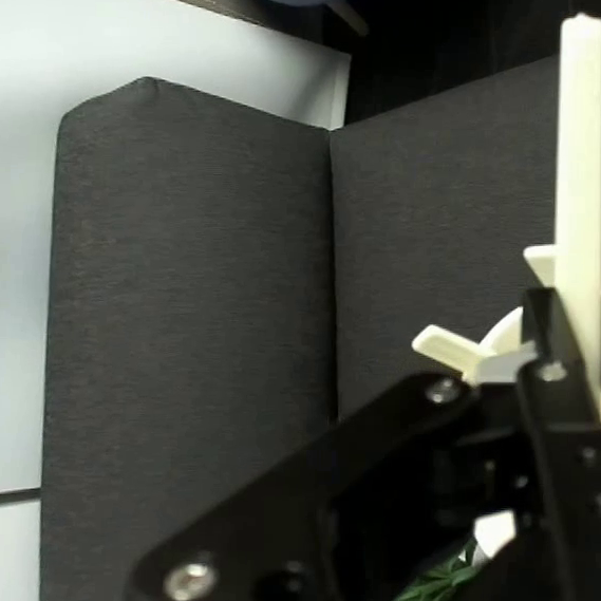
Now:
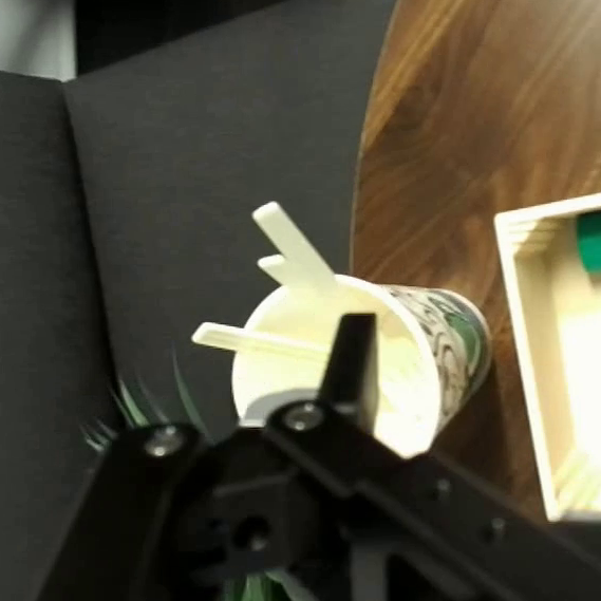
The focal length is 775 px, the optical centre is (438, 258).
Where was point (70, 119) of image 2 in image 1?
[331, 165]
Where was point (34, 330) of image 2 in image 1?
[271, 360]
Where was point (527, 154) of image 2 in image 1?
out of view
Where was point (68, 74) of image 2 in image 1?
[336, 124]
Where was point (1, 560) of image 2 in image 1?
hidden
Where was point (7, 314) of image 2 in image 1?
[250, 341]
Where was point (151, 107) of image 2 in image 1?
[405, 155]
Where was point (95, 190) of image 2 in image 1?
[344, 233]
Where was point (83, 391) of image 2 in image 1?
[306, 428]
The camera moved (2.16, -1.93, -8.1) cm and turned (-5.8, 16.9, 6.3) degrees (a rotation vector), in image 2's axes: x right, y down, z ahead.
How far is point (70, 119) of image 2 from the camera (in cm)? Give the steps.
Same point in image 1: (331, 165)
Lens distortion: small
Corrected for the turn = (331, 165) rotated by (5.8, -16.9, -6.3) degrees = (61, 98)
Disparity in y = 98 - 119 = -21 px
Pixels from centre = 98 - 258 = -160 px
Depth = (focal length · move down - pixels from centre · move ahead) / disparity = (775 · (-1.93) - (-160) · (-8.1)) / (-21) = (-1495.75 - 1296) / (-21) = -2791.75 / (-21) = 132.9 cm
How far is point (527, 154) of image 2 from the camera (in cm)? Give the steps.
Same point in image 1: out of view, so can't triangulate
Depth by eye ≈ 38.4 cm
